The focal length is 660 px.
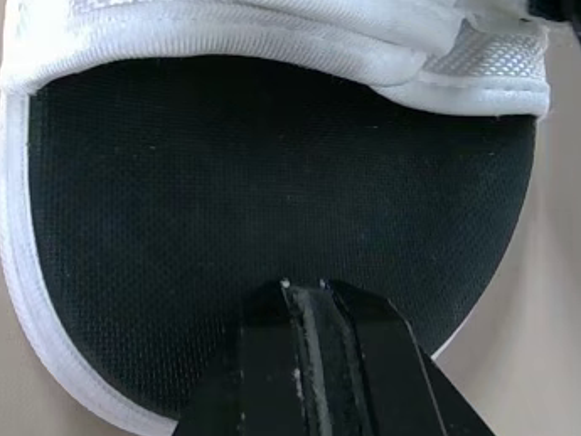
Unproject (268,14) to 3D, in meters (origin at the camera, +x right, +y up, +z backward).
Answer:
(-0.003, 0.027, -0.089)

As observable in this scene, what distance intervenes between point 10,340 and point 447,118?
0.280 ft

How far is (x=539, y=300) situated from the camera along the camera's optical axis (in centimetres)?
15.5

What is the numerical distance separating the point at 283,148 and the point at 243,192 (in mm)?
11

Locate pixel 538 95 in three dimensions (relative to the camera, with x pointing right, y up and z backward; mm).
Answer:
(44, 22, -122)

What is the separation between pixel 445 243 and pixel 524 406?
2.04 inches

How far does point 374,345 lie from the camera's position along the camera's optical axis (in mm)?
70

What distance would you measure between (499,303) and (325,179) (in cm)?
6.3

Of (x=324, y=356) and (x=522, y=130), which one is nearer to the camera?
(x=324, y=356)

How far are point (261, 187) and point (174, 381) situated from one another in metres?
0.03

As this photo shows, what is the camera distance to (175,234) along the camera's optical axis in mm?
96

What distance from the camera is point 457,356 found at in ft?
0.47

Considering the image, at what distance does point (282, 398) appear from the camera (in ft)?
0.21

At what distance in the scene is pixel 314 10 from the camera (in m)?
0.09

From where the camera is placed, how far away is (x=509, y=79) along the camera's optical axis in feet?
0.39

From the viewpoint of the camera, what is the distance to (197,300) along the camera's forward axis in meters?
0.10

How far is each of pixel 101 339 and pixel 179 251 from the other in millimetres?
17

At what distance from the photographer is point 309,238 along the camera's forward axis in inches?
4.18

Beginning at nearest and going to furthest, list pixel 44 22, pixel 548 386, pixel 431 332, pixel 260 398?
1. pixel 260 398
2. pixel 44 22
3. pixel 431 332
4. pixel 548 386

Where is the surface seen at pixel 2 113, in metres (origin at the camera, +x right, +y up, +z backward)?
(-0.042, 0.015, -0.093)

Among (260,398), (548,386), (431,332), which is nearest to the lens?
(260,398)

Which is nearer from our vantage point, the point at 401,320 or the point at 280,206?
the point at 401,320
